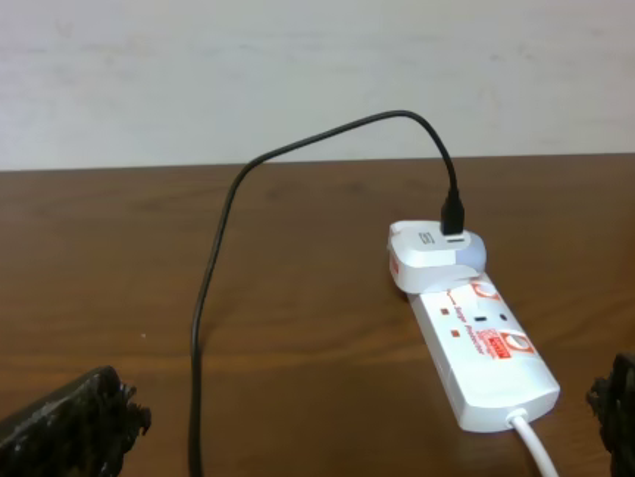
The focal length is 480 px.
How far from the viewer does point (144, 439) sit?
28.4cm

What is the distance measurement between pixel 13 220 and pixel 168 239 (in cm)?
17.1

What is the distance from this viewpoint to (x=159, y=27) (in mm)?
535

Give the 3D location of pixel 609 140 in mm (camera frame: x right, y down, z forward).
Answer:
(413, -138, 639)

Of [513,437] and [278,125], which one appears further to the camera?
[278,125]

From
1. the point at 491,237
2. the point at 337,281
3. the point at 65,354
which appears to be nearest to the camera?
the point at 65,354

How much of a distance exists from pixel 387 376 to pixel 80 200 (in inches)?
15.66

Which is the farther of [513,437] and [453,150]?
[453,150]

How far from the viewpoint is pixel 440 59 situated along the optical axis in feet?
1.865

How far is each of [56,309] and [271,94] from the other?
335 mm

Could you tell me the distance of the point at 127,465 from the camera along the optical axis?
0.886ft

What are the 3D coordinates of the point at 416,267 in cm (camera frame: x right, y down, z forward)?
(7.2, 2.0, 33.7)

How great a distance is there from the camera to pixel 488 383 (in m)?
0.278

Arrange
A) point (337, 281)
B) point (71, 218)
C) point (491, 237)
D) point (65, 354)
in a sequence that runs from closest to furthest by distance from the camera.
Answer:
point (65, 354)
point (337, 281)
point (491, 237)
point (71, 218)

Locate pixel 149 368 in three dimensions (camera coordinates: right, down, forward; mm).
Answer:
(-112, 87, 329)

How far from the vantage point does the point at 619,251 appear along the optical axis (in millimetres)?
438

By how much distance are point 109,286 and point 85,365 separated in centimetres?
8.8

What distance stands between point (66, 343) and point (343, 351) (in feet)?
0.644

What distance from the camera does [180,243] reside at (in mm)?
461

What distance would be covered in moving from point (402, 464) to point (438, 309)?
0.110m

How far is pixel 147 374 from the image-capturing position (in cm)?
32.6

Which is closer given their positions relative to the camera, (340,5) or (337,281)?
(337,281)

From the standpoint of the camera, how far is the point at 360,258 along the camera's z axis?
43.4cm
